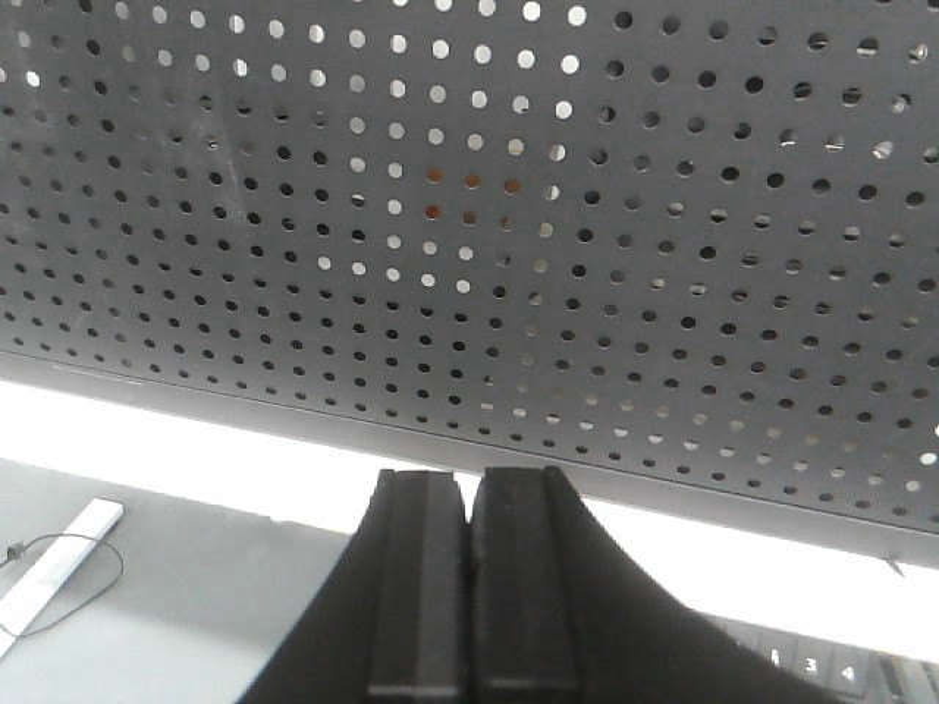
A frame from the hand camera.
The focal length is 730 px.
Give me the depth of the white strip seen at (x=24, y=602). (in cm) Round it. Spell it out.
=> One hundred seventeen centimetres
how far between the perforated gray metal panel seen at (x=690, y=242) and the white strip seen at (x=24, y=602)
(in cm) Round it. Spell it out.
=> One hundred twenty-eight centimetres
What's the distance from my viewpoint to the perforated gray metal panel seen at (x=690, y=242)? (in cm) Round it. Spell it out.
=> Twenty-eight centimetres
